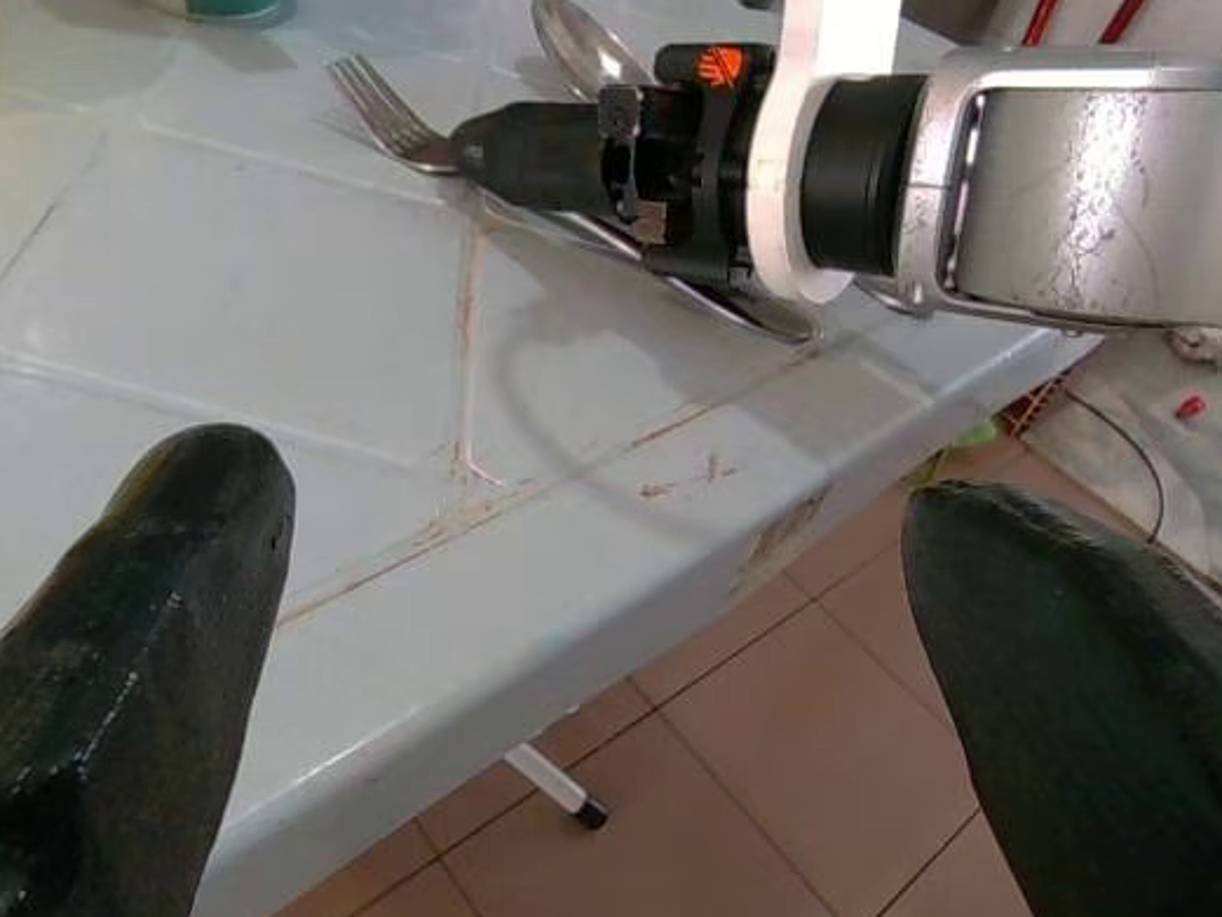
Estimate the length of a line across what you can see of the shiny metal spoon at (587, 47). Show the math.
Actual size ≈ 2.1 cm
Opposite edges: (564, 71), (605, 29)
Size in the image = √((605 - 564)² + (71 - 29)²) = 59 px
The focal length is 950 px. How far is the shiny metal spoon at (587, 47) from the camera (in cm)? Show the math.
Distance = focal length · actual size / size in the image = 950 · 2.1 / 59 = 33.8 cm
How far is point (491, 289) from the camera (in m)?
0.254
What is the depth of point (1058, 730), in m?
0.074
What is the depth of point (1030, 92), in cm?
18.6
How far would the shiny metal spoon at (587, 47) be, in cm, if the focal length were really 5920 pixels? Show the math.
Distance = focal length · actual size / size in the image = 5920 · 2.1 / 59 = 210.7 cm
